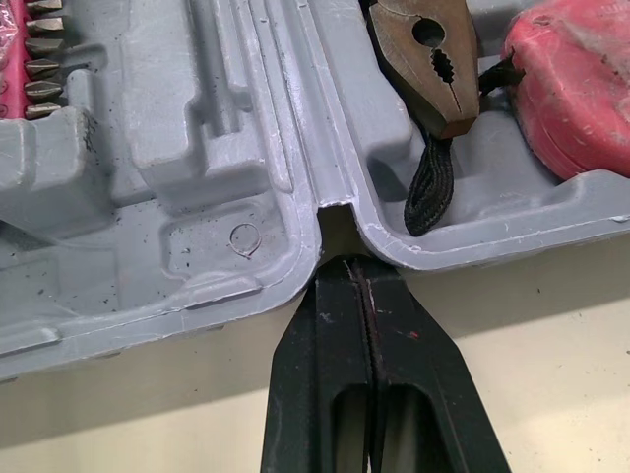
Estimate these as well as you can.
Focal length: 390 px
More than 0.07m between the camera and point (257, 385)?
yes
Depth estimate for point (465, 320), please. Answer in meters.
Maybe 0.090m.
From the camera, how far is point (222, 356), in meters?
Approximately 0.088m.
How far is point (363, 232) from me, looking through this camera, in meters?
Point (363, 232) sits about 0.080m away.
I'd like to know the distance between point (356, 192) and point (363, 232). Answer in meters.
Close to 0.010m.
